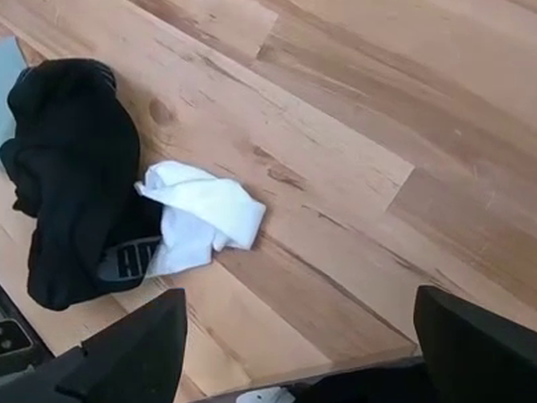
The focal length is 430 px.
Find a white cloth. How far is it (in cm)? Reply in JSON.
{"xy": [213, 214], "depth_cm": 30.7}
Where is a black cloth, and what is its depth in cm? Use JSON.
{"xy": [68, 156], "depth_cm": 34.4}
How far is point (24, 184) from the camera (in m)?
0.360
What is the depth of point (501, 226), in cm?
24.3
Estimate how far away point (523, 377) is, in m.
0.068
